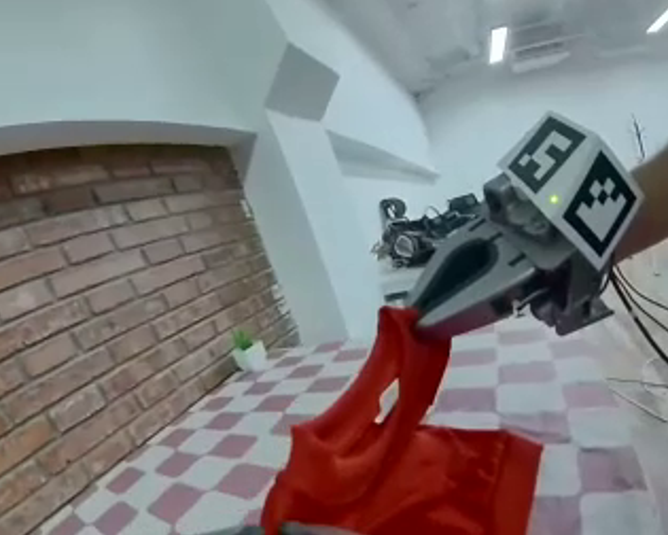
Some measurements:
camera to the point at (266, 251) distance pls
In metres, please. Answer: 1.142 m.
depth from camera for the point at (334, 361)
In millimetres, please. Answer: 717 mm.
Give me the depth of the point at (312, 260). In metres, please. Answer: 1.089 m.
